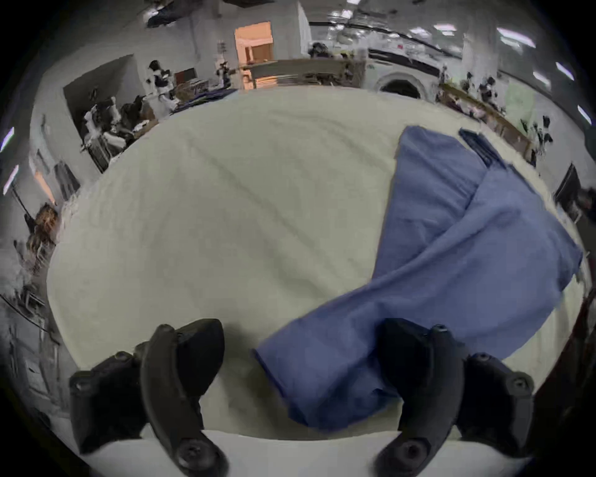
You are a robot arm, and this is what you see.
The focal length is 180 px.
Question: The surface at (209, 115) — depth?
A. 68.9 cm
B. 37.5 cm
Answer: B

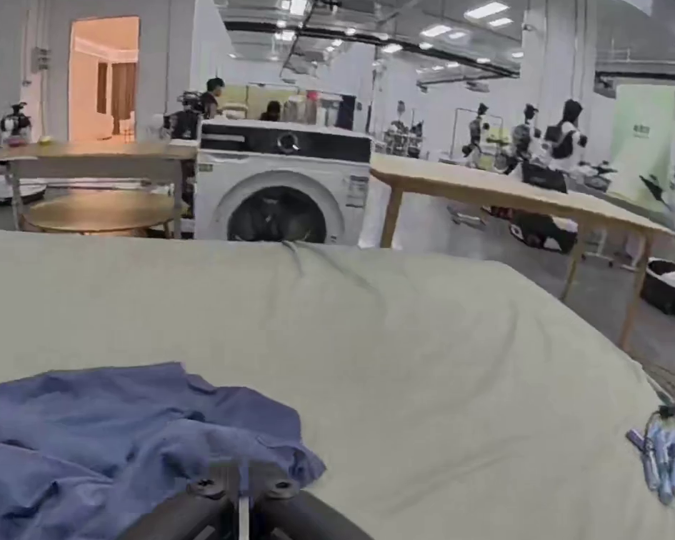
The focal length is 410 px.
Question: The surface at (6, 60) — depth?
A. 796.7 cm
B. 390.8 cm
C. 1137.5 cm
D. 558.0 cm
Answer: B

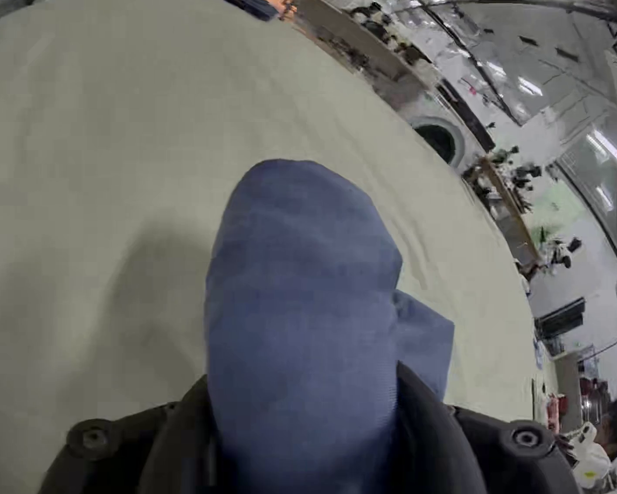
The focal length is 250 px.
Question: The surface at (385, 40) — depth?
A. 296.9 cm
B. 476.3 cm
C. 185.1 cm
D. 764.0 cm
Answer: C

